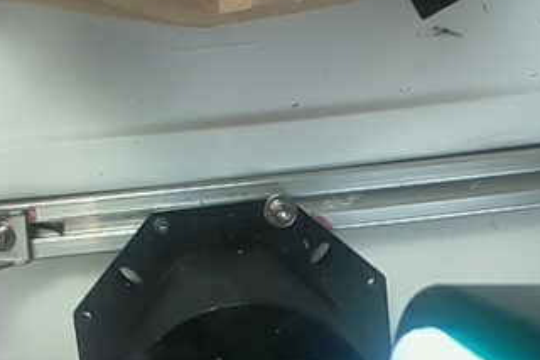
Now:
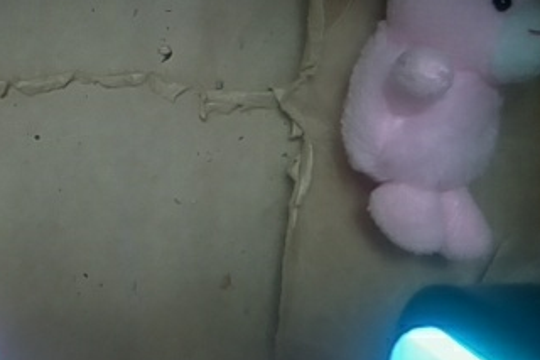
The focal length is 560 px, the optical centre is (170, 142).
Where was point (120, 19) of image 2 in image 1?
out of view
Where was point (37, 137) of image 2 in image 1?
out of view
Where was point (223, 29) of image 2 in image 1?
out of view
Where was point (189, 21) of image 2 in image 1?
out of view
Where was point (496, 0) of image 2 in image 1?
out of view
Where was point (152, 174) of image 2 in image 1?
out of view
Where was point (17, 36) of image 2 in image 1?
out of view
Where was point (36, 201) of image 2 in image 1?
out of view
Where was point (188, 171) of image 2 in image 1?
out of view
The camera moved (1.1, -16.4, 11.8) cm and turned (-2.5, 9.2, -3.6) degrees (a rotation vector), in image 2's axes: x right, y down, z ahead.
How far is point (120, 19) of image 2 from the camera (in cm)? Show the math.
Same point in image 1: out of view, so can't triangulate
Estimated depth ≈ 14.2 cm
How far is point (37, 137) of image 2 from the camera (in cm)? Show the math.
Same point in image 1: out of view, so can't triangulate
Estimated depth ≈ 14.1 cm
